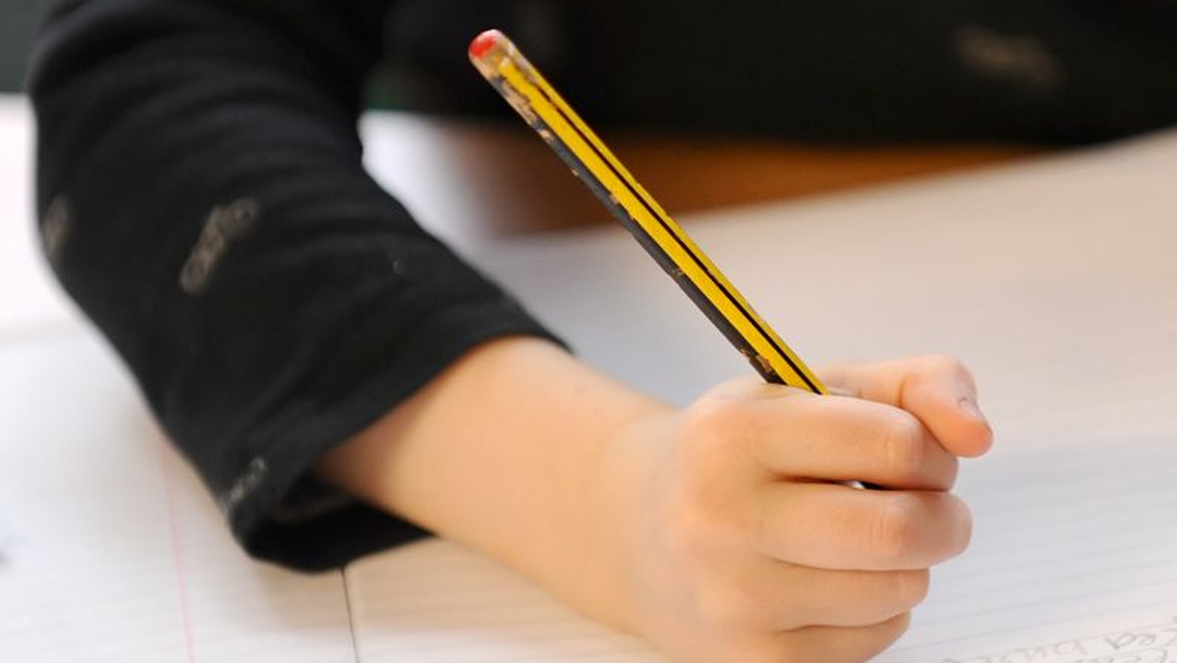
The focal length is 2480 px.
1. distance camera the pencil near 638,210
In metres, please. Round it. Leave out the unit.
0.46
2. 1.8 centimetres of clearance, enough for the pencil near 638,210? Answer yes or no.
Yes
